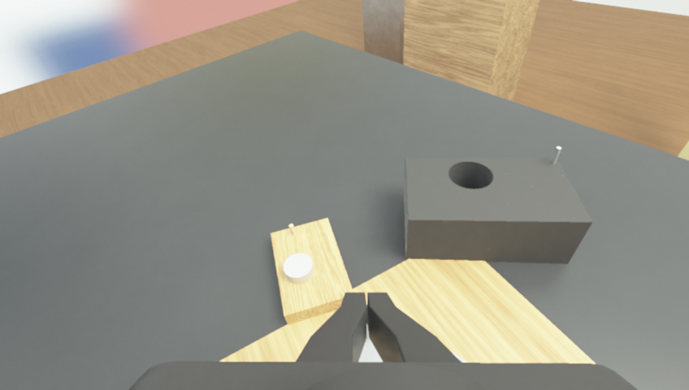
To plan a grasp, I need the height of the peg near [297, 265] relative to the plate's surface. ~1.2cm.
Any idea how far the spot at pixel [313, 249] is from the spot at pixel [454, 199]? ~16.0cm.
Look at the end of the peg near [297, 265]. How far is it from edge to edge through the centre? ~3.0cm.
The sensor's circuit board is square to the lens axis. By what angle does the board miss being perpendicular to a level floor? ~43°.
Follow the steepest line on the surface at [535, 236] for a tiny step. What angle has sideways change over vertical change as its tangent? ~0°.
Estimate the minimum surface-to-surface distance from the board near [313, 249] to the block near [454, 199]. ~7.0cm.
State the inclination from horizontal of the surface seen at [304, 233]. ~0°.
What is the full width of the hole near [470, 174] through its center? ~4.7cm.
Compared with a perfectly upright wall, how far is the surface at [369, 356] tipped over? ~90°.
